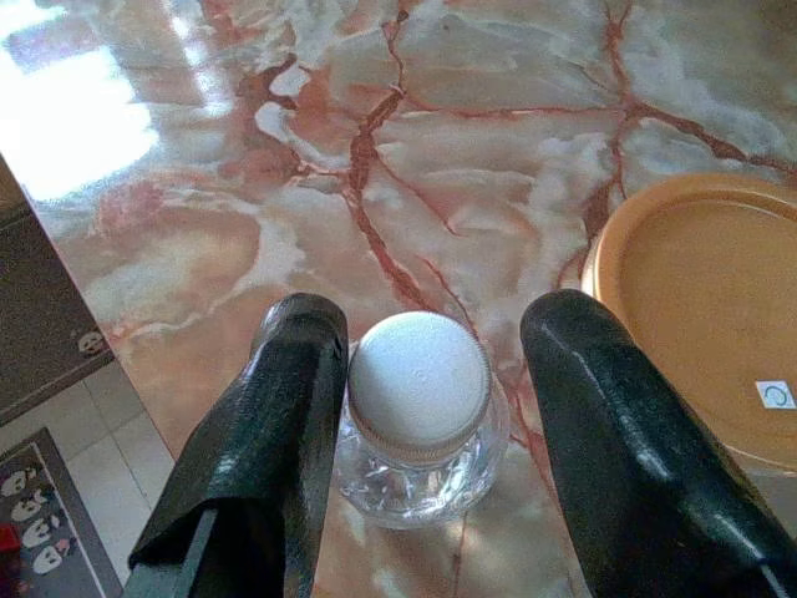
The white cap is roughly 2.7 centimeters across.
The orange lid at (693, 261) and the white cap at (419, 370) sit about 15.0 centimeters from each other.
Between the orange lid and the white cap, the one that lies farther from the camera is the orange lid.
